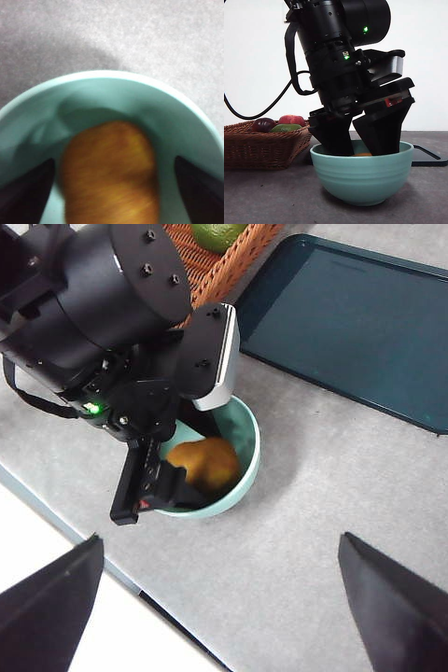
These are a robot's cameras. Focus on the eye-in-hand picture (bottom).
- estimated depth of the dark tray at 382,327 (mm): 412
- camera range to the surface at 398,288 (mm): 425
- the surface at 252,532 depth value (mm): 371
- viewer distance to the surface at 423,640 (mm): 81
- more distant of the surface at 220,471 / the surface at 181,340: surface at 220,471
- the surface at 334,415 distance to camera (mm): 394
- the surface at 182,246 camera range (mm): 535
